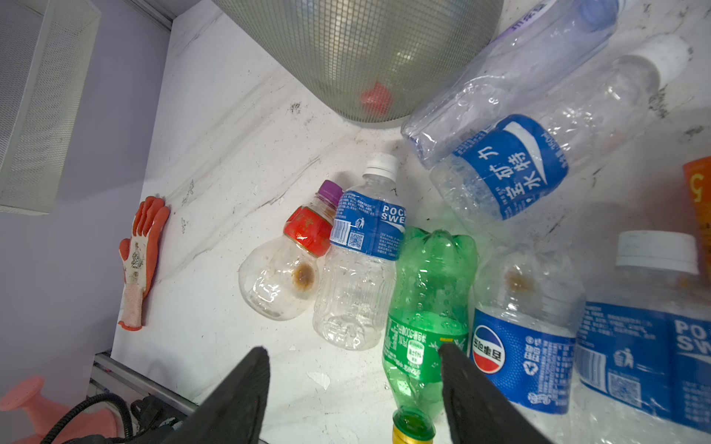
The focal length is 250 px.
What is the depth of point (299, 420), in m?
0.272
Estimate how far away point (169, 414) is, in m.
0.348
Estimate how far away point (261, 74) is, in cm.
40.5
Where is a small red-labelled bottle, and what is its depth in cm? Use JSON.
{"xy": [277, 270], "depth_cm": 23.1}
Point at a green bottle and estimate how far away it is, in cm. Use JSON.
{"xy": [428, 315], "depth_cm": 17.8}
